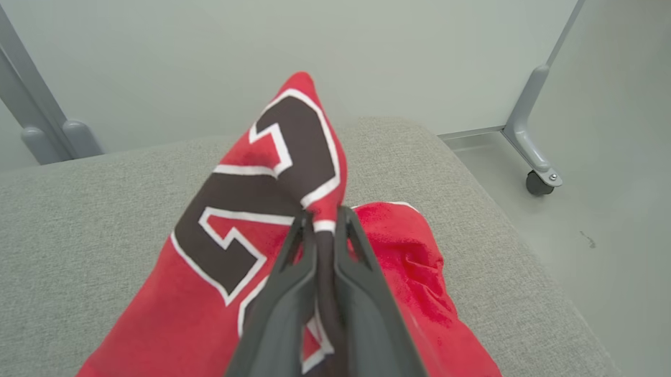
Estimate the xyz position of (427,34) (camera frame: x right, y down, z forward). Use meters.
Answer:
(0.173, -0.293, 0.682)

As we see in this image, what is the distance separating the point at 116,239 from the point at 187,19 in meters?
0.396

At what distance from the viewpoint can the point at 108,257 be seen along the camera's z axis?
26.3 centimetres

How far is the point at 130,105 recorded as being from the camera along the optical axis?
593 millimetres

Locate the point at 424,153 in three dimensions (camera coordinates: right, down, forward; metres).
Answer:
(0.098, -0.039, 0.399)

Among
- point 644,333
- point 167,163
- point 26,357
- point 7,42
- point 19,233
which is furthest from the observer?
point 644,333

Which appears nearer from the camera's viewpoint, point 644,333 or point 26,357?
point 26,357

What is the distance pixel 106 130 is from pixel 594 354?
727 millimetres

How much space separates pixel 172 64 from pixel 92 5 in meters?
0.134

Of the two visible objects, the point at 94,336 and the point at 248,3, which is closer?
the point at 94,336

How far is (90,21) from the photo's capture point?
0.486 meters

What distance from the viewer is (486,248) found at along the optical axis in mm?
308

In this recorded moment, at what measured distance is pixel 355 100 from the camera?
734 mm

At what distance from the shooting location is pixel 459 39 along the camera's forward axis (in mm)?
716

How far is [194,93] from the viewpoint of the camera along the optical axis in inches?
24.14

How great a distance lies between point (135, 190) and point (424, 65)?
2.002ft

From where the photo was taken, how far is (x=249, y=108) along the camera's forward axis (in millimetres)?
665

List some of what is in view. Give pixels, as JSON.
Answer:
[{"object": "garment", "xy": [197, 305]}]
